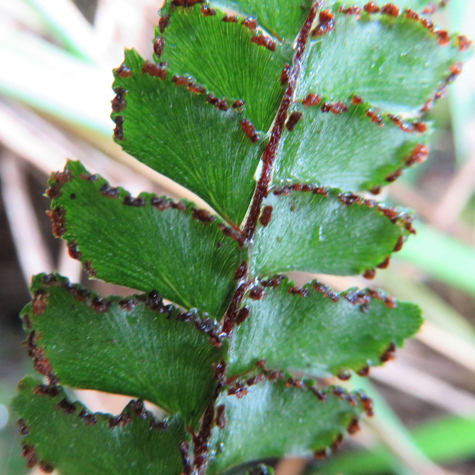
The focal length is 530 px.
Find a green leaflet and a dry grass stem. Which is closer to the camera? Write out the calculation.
Green leaflet: at (124, 344), depth ≈ 2.9 cm
Dry grass stem: at (22, 218), depth ≈ 6.5 cm
Comparison: 2.9 < 6.5
Closer: green leaflet
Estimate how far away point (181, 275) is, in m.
0.029
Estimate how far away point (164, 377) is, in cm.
3.0
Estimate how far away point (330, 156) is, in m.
0.030
